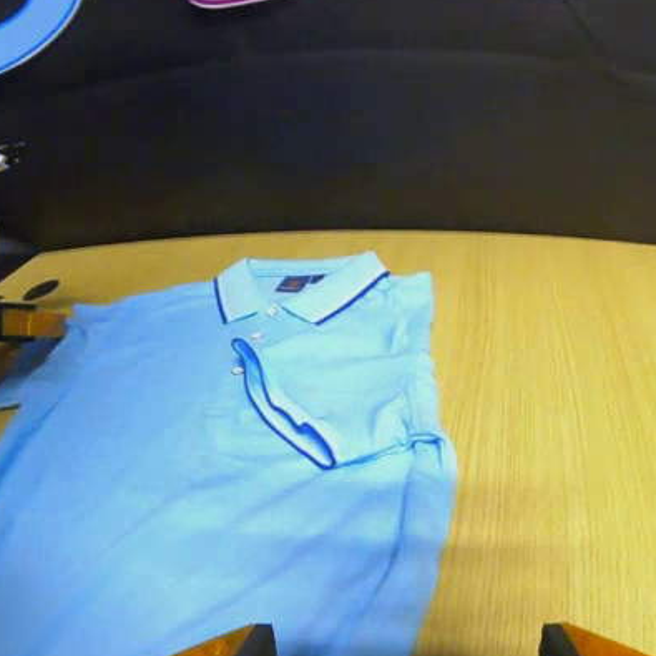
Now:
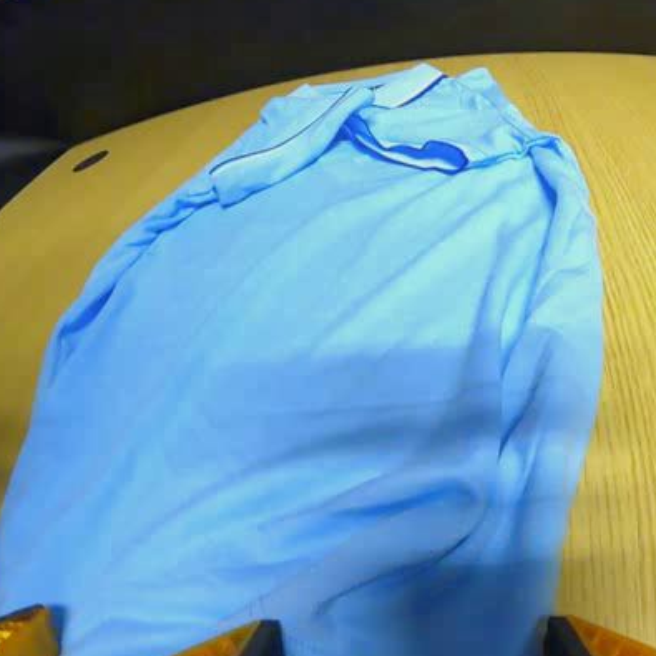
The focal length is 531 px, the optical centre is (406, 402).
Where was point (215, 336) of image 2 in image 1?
[58, 621]
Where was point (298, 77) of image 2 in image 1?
[258, 232]
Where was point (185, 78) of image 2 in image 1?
[144, 211]
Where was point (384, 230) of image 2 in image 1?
[220, 538]
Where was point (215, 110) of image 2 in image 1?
[164, 257]
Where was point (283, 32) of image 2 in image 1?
[240, 181]
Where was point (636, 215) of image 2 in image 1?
[484, 563]
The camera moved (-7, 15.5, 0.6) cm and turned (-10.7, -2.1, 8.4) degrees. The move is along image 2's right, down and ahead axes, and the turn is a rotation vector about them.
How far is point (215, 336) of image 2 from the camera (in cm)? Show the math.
In image 1: (58, 621)
Lens distortion: too large to triangulate
Depth by eye ≈ 24.8 cm
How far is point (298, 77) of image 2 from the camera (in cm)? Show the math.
In image 1: (258, 232)
Lens distortion: too large to triangulate
Depth by eye ≈ 56.7 cm
